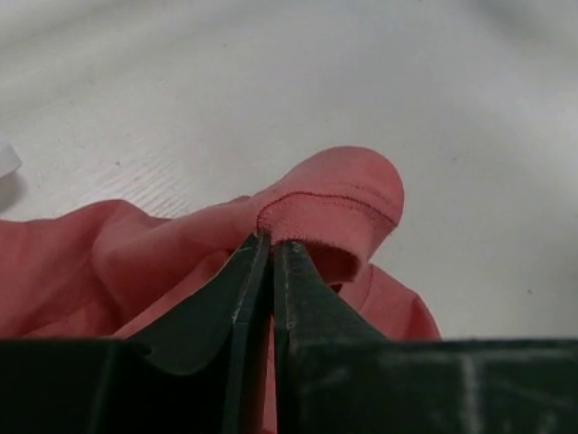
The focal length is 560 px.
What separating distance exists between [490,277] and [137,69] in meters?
0.283

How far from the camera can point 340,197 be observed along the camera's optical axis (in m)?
0.167

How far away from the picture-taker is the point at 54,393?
0.033 meters

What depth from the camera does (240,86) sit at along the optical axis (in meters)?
0.396

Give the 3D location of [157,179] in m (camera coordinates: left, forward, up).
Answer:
(0.082, 0.351, 0.024)

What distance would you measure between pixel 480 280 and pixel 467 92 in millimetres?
164

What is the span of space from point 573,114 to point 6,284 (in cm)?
45.6

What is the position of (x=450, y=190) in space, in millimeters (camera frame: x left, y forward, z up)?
(-119, 410, 20)

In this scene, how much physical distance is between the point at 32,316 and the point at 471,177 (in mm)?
311

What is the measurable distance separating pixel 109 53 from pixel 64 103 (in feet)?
0.164

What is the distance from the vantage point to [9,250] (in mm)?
297

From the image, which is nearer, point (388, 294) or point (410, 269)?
point (388, 294)

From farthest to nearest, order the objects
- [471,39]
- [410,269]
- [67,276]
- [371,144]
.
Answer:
[471,39]
[371,144]
[410,269]
[67,276]

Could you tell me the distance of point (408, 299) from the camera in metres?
0.338

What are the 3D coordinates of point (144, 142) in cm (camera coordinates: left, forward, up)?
(9.3, 35.9, 4.9)

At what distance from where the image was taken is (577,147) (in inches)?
18.33

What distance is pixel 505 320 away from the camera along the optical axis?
0.380 metres

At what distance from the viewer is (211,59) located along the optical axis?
1.307 ft

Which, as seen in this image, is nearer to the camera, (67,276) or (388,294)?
(67,276)

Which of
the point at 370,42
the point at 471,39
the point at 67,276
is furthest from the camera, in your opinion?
the point at 471,39

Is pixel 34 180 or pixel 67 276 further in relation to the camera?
pixel 34 180

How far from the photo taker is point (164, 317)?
0.299 feet

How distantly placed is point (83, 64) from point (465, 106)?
0.962 feet
